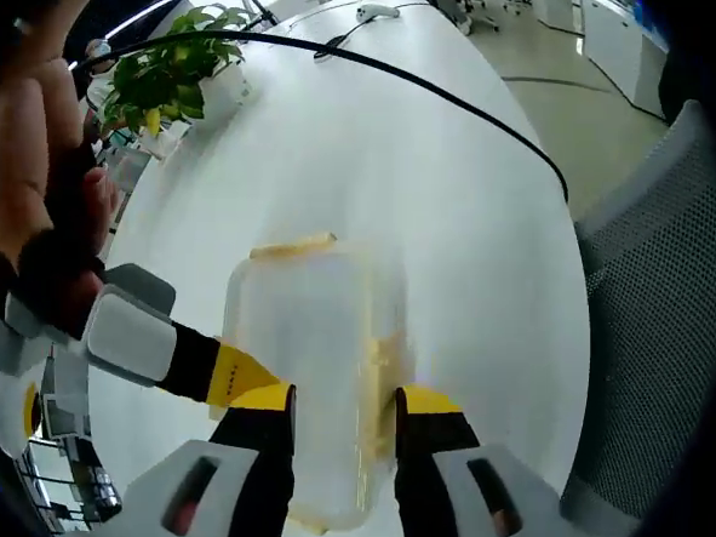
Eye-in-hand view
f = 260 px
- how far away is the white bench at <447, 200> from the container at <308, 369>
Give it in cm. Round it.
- 19cm
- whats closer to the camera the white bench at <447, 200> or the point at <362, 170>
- the white bench at <447, 200>
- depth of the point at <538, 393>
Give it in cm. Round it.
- 13cm
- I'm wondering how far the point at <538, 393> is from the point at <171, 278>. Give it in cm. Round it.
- 48cm
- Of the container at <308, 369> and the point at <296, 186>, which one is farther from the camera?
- the point at <296, 186>
